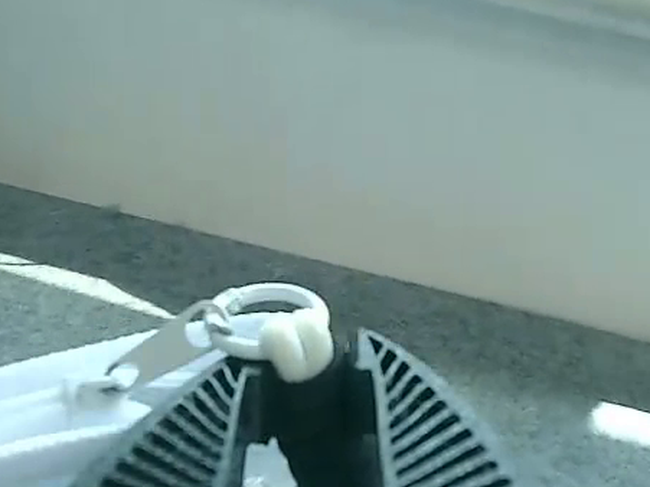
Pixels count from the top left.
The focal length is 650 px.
(1) Using depth, how far is point (x=634, y=46) from point (x=160, y=78)? Roughly is fine.
Solution: Approximately 33 cm
(2) Camera-wise, point (x=435, y=391) or point (x=131, y=153), which is closer?
Solution: Point (x=435, y=391)
(3) Point (x=634, y=46) and point (x=264, y=84): which of them is farther from the lens?
Solution: Point (x=264, y=84)
(4) How far would I have to move to get from point (x=621, y=366) to point (x=264, y=84) in a straight line? Roughly is fine.
Solution: Approximately 34 cm
(5) Estimate how far from the lens point (x=574, y=450) is. Roughly is fine.
Solution: Approximately 41 cm
